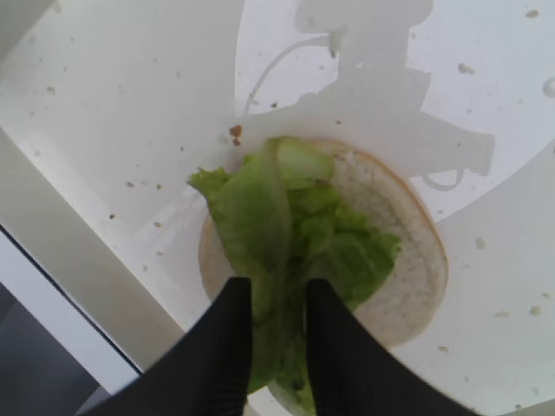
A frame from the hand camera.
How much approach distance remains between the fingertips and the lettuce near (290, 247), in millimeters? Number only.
12
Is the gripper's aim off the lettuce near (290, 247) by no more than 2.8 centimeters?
yes
